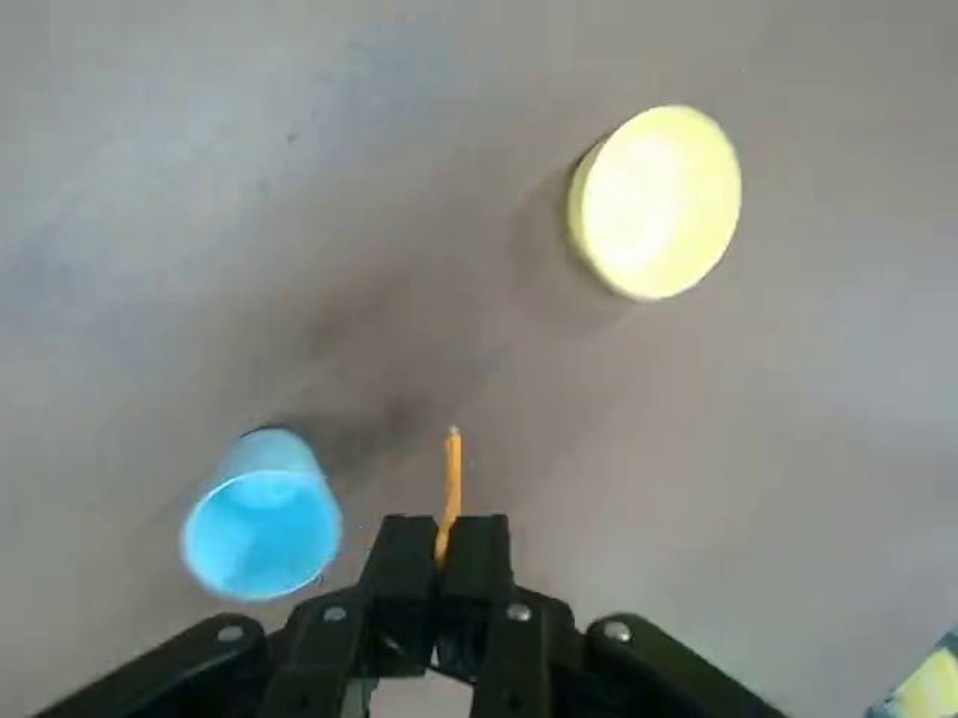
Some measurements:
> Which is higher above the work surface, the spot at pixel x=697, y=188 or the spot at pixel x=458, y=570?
the spot at pixel x=458, y=570
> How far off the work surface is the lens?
37 cm
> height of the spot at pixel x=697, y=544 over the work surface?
0 cm
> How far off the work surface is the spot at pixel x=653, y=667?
31 cm
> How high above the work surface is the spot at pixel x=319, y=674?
30 cm
